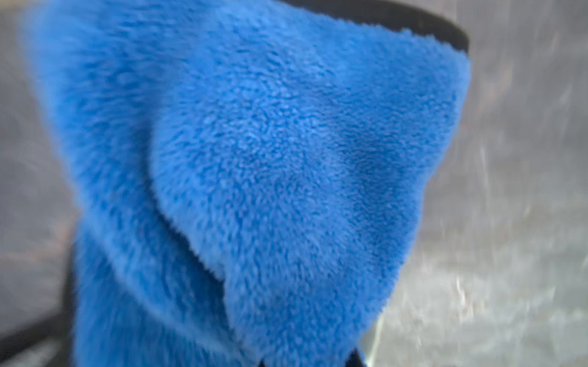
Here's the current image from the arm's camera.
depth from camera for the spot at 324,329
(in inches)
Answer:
3 inches.
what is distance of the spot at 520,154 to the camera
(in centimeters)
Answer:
11 centimeters.
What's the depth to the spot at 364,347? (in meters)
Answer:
0.13 meters.
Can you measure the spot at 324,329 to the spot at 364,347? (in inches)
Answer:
3 inches.
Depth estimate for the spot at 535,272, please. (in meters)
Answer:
0.12 meters.
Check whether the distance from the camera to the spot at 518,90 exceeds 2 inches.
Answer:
Yes.
